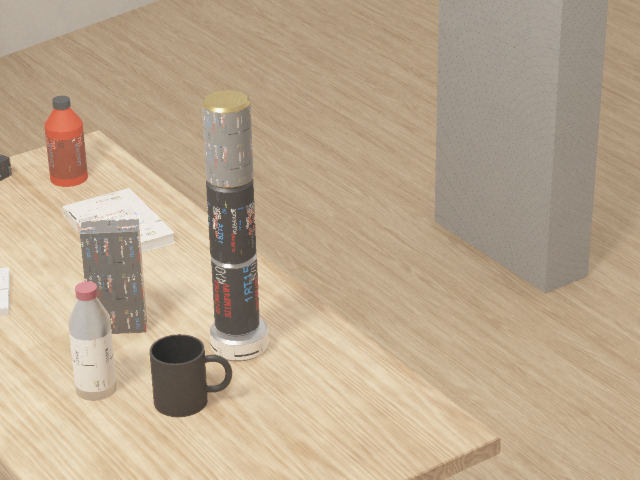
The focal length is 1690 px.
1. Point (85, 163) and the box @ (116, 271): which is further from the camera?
Point (85, 163)
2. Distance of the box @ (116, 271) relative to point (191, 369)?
About 0.8 feet
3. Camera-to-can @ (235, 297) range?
About 7.9 feet
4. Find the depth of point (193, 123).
About 16.3 feet
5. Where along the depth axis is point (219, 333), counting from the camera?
About 8.0 feet
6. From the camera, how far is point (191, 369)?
About 7.6 feet
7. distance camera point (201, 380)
About 7.6 feet
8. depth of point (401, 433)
About 7.5 feet
